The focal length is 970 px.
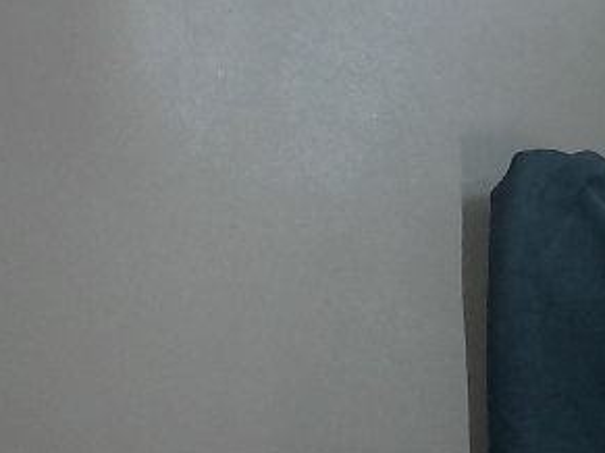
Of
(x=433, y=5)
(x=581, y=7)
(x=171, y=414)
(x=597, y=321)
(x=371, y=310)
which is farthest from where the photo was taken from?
(x=581, y=7)

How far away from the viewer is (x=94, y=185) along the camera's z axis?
0.300 m

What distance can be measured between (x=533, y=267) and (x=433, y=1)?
11.3 centimetres

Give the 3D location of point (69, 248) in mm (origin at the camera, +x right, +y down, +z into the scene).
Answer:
(-71, 7, 289)

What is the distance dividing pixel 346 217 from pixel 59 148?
0.332 ft

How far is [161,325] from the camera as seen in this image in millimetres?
294

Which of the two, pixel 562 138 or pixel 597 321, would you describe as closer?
pixel 597 321

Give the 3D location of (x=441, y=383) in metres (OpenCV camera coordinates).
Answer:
(0.047, 0.053, 0.332)

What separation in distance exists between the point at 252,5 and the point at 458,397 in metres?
0.156

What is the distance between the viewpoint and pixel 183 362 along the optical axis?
293mm

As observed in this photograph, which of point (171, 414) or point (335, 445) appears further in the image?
point (335, 445)

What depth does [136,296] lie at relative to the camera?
293mm

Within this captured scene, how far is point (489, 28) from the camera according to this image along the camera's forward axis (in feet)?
1.304

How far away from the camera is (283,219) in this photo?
326 mm

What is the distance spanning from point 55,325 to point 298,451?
0.279 feet

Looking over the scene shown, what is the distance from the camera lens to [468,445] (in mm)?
329

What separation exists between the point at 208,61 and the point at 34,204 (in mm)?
84

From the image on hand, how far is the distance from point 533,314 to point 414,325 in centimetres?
4.3

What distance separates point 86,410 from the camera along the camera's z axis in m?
0.275

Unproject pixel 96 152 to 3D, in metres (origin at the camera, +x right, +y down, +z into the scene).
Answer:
(-0.065, -0.024, 0.304)

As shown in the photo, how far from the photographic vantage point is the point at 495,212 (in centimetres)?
35.7

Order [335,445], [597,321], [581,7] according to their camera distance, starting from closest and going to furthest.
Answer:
[335,445] < [597,321] < [581,7]
